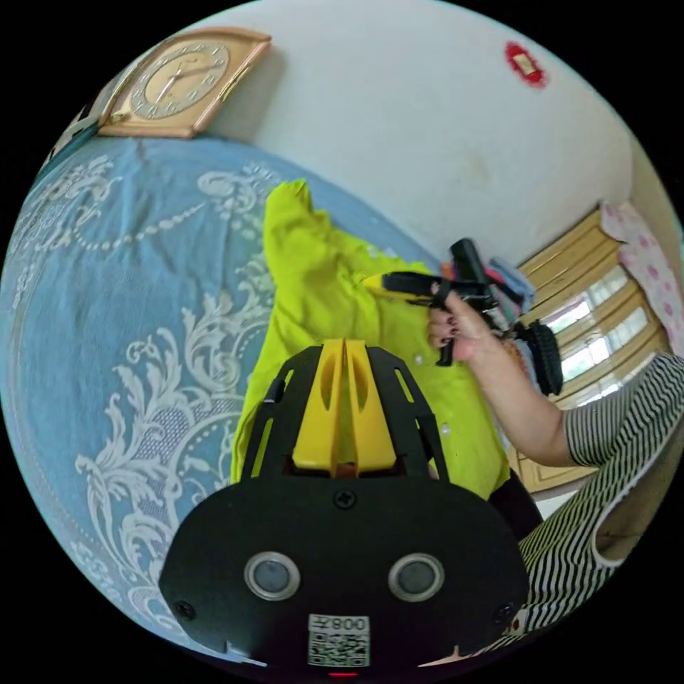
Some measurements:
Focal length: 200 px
Operator: farther from camera: the point at [202, 454] or the point at [267, 486]?
Robot: point at [202, 454]
Operator: Estimate the distance that separates the point at [267, 486] and the point at [285, 454]. Report lengths in cm.
Robot: 1.5
Operator: farther from camera: the point at [226, 190] or the point at [221, 277]?
Robot: point at [226, 190]
Operator: Which is at less depth: the point at [471, 200] or the point at [506, 282]?
Robot: point at [471, 200]
Operator: Let me know the depth of the point at [285, 454]. Report lengths in cm.
Robot: 6.3
Operator: Q: distance between the point at [202, 454] and the point at [221, 277], in cm?
Robot: 17.5
